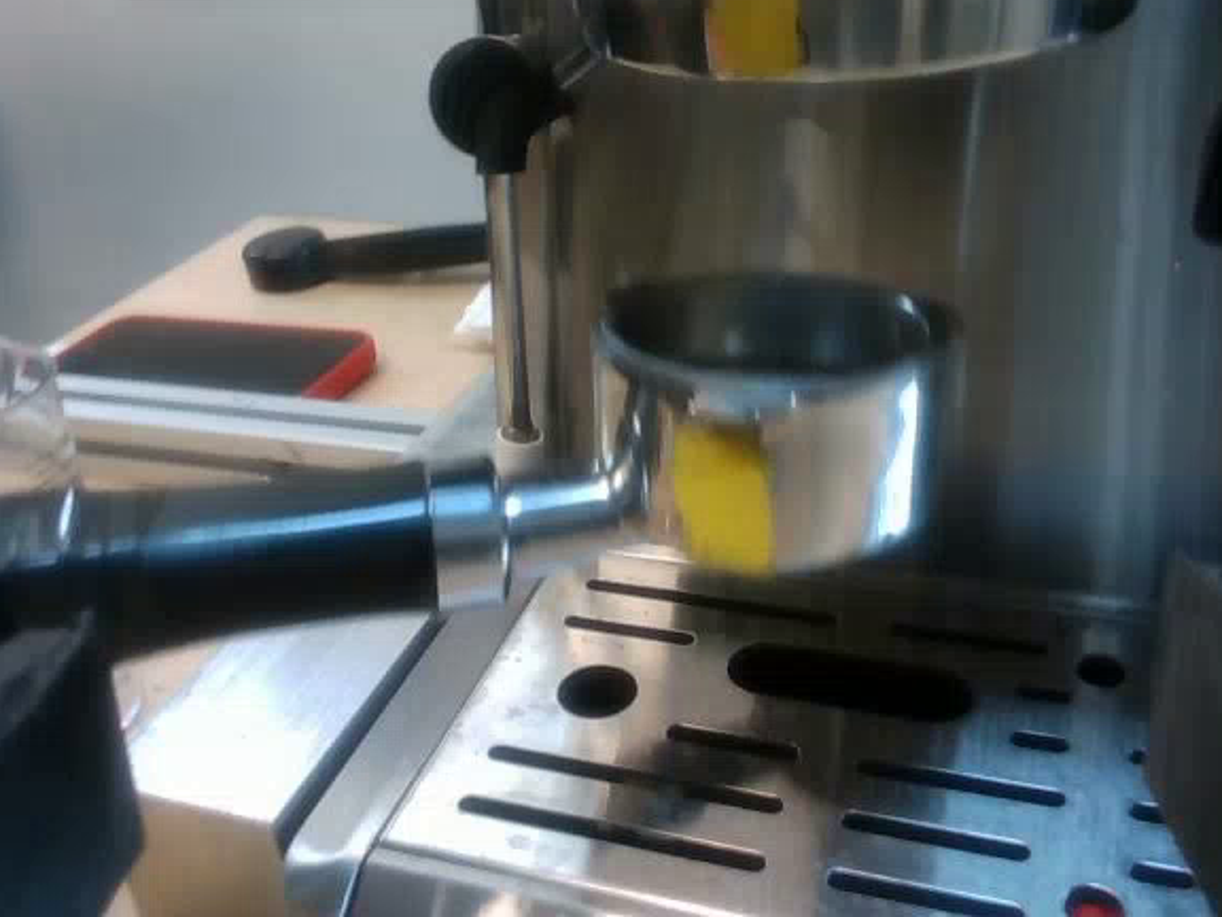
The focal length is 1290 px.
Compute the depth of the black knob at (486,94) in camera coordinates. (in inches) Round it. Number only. 12
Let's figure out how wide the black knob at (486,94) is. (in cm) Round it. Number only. 3
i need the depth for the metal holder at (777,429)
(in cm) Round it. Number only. 21
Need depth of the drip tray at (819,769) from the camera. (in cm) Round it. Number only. 28
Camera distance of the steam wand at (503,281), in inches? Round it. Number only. 13
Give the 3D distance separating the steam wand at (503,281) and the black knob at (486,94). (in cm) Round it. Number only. 5
